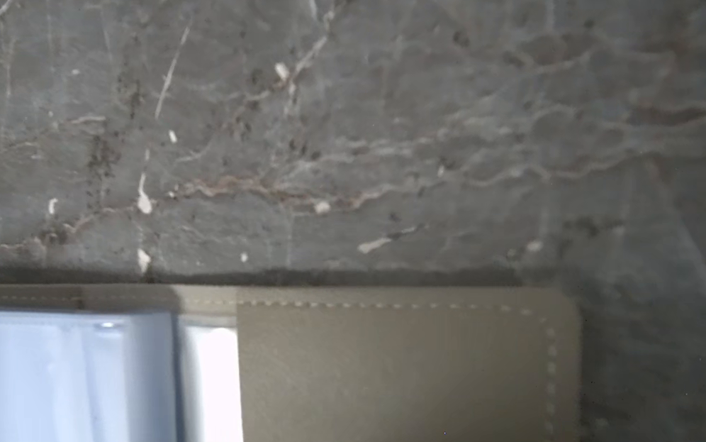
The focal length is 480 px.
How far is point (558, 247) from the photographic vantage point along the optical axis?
8.2 centimetres

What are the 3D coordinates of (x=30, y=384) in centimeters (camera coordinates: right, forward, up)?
(-7.0, 9.2, -3.3)

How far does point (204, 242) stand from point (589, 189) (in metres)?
0.070

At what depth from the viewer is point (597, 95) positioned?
3.21 inches

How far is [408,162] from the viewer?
8.8cm

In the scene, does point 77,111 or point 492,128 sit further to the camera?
point 77,111

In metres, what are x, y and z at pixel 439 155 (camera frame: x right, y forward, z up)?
(0.014, 0.087, 0.010)

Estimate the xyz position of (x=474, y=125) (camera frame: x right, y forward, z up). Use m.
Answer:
(0.019, 0.086, 0.014)

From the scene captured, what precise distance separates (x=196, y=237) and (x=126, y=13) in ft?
0.157

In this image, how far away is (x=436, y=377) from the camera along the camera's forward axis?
8.1cm

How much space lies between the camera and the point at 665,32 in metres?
0.080

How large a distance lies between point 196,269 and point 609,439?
0.081m

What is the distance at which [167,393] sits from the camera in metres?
0.093

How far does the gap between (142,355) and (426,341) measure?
0.184ft

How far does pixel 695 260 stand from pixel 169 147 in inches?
3.72

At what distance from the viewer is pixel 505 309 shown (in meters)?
0.080

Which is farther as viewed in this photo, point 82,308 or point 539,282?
point 82,308

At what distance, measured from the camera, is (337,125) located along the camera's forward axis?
0.301ft

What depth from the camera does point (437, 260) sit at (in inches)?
3.40

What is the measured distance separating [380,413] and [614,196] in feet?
0.160
